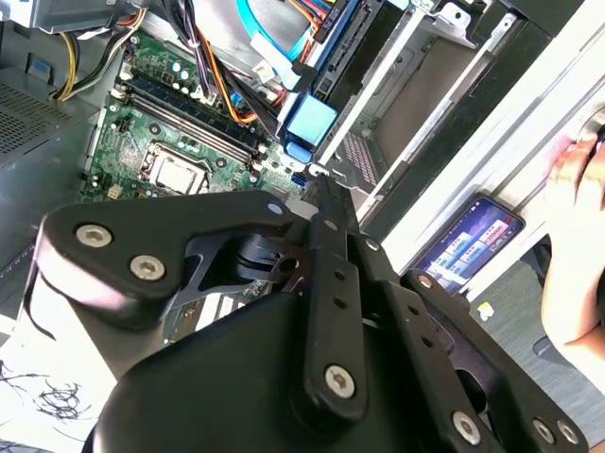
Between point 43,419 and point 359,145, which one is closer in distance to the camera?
point 359,145

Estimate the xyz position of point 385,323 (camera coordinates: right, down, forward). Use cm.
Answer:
(2.1, 2.4, 9.2)

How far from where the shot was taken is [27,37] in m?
0.351

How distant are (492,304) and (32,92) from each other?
68.91 inches

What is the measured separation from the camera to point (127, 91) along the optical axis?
0.358 meters

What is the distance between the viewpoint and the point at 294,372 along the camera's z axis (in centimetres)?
6.6

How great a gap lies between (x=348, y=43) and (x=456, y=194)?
28.1cm

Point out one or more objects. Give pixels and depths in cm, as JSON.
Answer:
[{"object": "disk", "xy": [310, 123], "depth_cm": 23.9}]

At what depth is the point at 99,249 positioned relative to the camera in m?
0.069

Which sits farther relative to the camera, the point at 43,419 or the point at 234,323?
the point at 43,419

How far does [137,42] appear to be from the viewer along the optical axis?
0.342 m

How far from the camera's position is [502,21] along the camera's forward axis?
197 mm

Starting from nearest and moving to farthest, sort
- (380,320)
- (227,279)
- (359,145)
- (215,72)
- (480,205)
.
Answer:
(380,320) < (227,279) < (215,72) < (359,145) < (480,205)

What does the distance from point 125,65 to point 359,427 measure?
0.387 meters

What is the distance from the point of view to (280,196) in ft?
1.390

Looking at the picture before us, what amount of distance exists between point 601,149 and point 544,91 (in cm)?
8.0

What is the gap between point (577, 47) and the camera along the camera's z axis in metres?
0.357

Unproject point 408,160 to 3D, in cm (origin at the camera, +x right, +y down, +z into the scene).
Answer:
(6.8, -4.0, 23.8)
